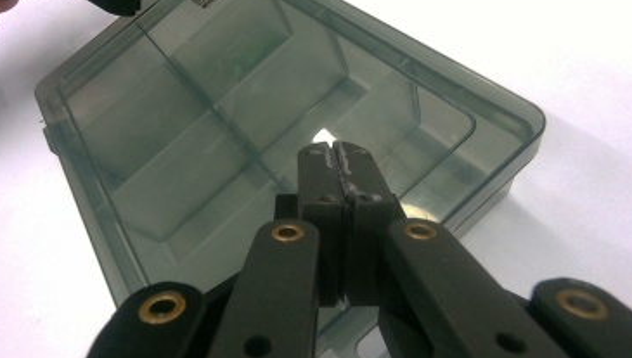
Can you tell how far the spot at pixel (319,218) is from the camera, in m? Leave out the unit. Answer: 0.081
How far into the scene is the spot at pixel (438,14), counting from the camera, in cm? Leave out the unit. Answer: 19.3
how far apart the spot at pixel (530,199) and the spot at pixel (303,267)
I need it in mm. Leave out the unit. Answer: 114
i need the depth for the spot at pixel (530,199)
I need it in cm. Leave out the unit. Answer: 14.3
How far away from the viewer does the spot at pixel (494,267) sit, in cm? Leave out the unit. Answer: 13.6
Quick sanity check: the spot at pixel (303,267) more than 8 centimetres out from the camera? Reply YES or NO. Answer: NO
